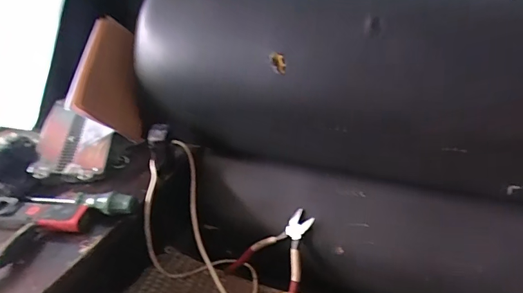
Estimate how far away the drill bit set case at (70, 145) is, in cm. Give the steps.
Edges: (64, 100), (36, 178)
Physical size across the line of sight ~ 14.5 cm
Size in pixels = sqrt((64 - 36)**2 + (178 - 100)**2) = 83 px
Focal length ~ 390 px
Distance = focal length * physical size / size in pixels = 390 * 14.5 / 83 = 68.1 cm
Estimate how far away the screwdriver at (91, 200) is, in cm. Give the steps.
Edges: (26, 200), (138, 200)
Physical size across the line of sight ~ 16.8 cm
Size in pixels = 138 - 26 = 112 px
Distance = focal length * physical size / size in pixels = 390 * 16.8 / 112 = 58.5 cm
